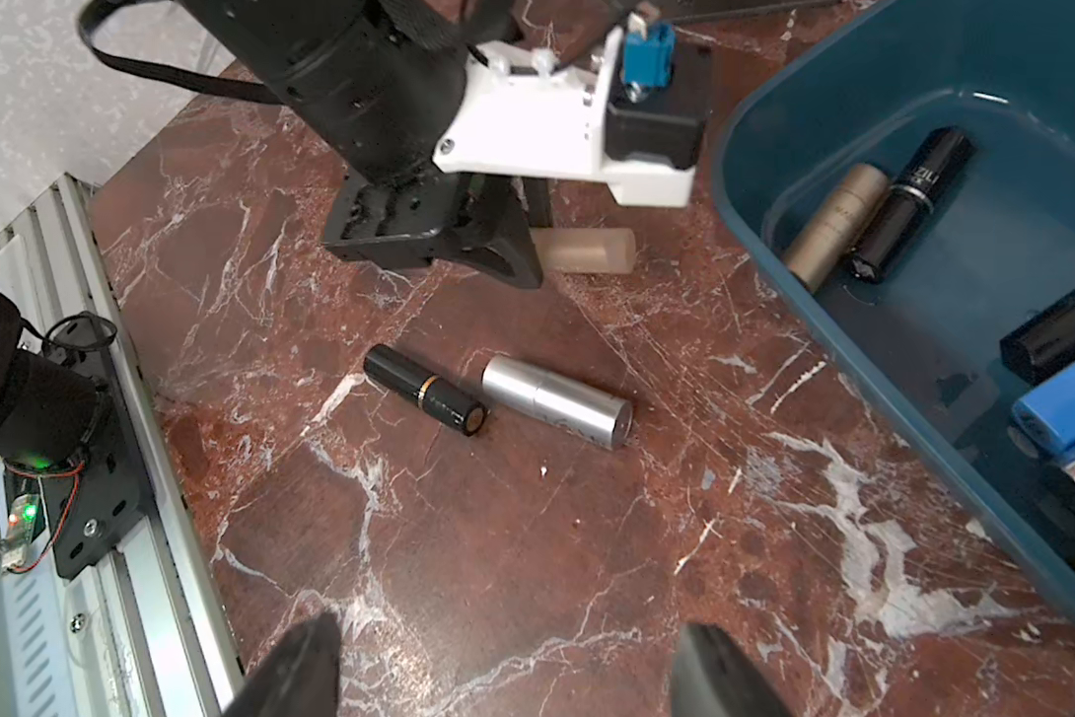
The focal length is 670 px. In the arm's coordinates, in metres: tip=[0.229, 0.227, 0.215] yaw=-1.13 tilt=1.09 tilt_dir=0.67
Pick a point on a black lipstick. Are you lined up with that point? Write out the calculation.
Black lipstick: at (425, 390)
Going straight down, the gripper lands at: (721, 709)
Offset right in the picture ≈ -0.128 m
Offset up in the picture ≈ 0.136 m
Picture right, in the arm's axes = (cos(yaw), sin(yaw)) = (cos(-1.13), sin(-1.13)) = (0.427, -0.904)
Picture up, in the arm's axes = (-sin(yaw), cos(yaw)) = (0.904, 0.427)
Move = offset right × picture right + offset up × picture up = -0.128 × (0.427, -0.904) + 0.136 × (0.904, 0.427) = (0.068, 0.174) m
Target = tip + move = (0.229, 0.227) + (0.068, 0.174) = (0.297, 0.401) m
Length of the move = √(0.068² + 0.174²) = 0.187 m
Lined up (within 0.02 m)? 0.187 ≥ 0.02, so no
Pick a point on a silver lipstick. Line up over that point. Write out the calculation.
Silver lipstick: at (557, 398)
Going straight down, the gripper lands at: (721, 709)
Offset right in the picture ≈ -0.055 m
Offset up in the picture ≈ 0.119 m
Picture right, in the arm's axes = (cos(yaw), sin(yaw)) = (cos(-1.13), sin(-1.13)) = (0.427, -0.904)
Picture up, in the arm's axes = (-sin(yaw), cos(yaw)) = (0.904, 0.427)
Move = offset right × picture right + offset up × picture up = -0.055 × (0.427, -0.904) + 0.119 × (0.904, 0.427) = (0.084, 0.101) m
Target = tip + move = (0.229, 0.227) + (0.084, 0.101) = (0.313, 0.328) m
Length of the move = √(0.084² + 0.101²) = 0.131 m
Lined up before moving (within 0.02 m)? 0.131 ≥ 0.02, so no
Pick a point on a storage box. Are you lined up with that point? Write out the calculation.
Storage box: at (785, 115)
Going straight down, the gripper lands at: (721, 709)
Offset right in the picture ≈ 0.073 m
Offset up in the picture ≈ 0.220 m
Picture right, in the arm's axes = (cos(yaw), sin(yaw)) = (cos(-1.13), sin(-1.13)) = (0.427, -0.904)
Picture up, in the arm's axes = (-sin(yaw), cos(yaw)) = (0.904, 0.427)
Move = offset right × picture right + offset up × picture up = 0.073 × (0.427, -0.904) + 0.220 × (0.904, 0.427) = (0.230, 0.028) m
Target = tip + move = (0.229, 0.227) + (0.230, 0.028) = (0.459, 0.255) m
Length of the move = √(0.230² + 0.028²) = 0.232 m
Lined up (within 0.02 m)? 0.232 ≥ 0.02, so no
